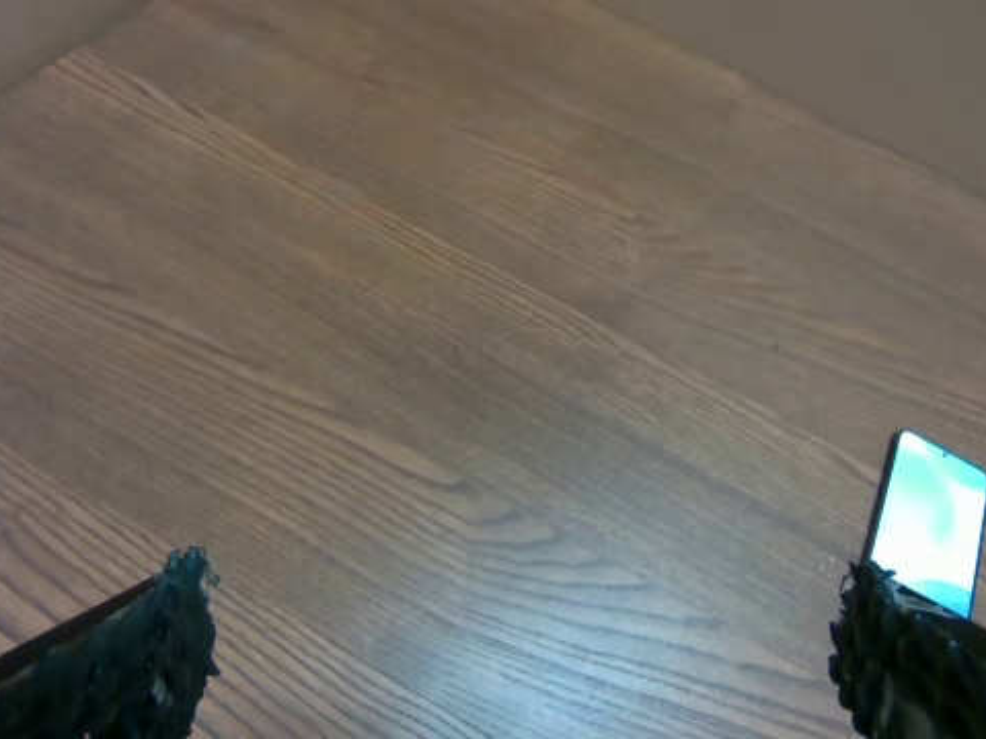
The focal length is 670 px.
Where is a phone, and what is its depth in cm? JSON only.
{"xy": [931, 506], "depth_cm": 47.9}
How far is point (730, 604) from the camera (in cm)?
42.4
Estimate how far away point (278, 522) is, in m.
0.397
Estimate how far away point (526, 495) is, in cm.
43.3
